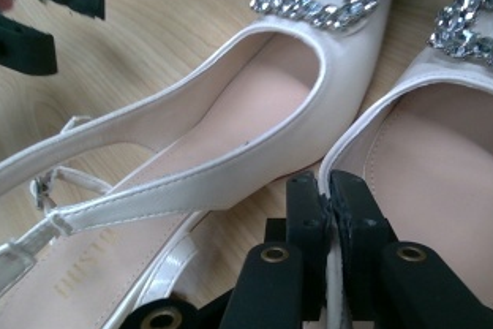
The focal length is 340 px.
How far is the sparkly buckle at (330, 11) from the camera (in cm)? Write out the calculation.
True size ~ 5.1 cm
Opposite edges: (256, 11), (372, 11)
Size in the image = 372 - 256 = 116 px
Distance = focal length * true size / size in the image = 340 * 5.1 / 116 = 14.9 cm
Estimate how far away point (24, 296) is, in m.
0.125
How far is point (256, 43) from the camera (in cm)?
16.7
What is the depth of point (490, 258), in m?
0.128
